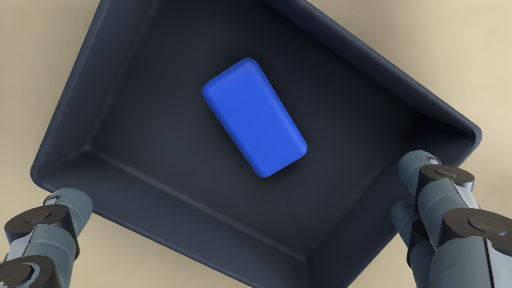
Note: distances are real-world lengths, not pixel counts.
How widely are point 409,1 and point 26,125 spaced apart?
244 mm

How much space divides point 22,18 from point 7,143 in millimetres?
80

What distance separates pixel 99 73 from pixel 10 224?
7.8cm

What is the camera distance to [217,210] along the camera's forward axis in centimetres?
19.9

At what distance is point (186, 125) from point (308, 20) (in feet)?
0.309

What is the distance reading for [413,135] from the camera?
180mm

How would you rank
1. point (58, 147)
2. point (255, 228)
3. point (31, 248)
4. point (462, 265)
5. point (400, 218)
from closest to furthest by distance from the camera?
1. point (462, 265)
2. point (31, 248)
3. point (400, 218)
4. point (58, 147)
5. point (255, 228)

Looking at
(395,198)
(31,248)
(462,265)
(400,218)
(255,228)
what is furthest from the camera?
(255,228)

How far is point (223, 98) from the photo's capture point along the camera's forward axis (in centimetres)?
15.1

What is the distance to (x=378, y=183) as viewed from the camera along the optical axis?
0.609 feet

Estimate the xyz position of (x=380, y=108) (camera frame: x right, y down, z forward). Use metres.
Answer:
(0.078, -0.022, 0.178)

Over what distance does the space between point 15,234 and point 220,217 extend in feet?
0.403

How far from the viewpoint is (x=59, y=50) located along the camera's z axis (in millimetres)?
167

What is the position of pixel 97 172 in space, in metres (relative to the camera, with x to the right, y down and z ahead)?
(-0.094, 0.017, 0.169)

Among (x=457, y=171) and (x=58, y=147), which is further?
(x=58, y=147)

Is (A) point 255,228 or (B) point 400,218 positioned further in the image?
(A) point 255,228

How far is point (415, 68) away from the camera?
0.575 ft

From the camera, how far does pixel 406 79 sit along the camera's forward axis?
0.128 meters

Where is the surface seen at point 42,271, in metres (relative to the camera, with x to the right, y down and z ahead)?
(-0.054, 0.032, 0.072)

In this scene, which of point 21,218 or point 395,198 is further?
point 395,198

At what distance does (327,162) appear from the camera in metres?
0.189

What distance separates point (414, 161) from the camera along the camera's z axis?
4.47 inches

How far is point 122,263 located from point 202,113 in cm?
13.6
